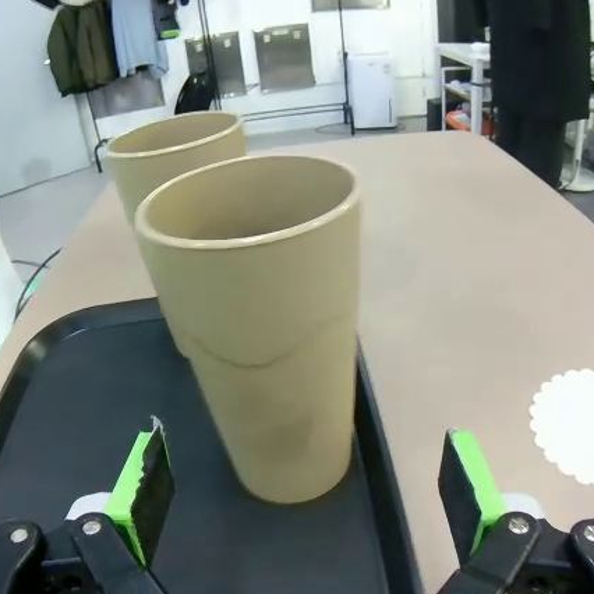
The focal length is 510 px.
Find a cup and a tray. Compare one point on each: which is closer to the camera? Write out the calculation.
Cup: pixel (248, 240), depth ≈ 15.3 cm
Tray: pixel (103, 370), depth ≈ 35.7 cm
Compare the depths: 15.3 < 35.7
Closer to the camera: cup
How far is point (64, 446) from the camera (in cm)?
29.8
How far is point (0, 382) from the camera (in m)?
0.361
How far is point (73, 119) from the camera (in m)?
3.539
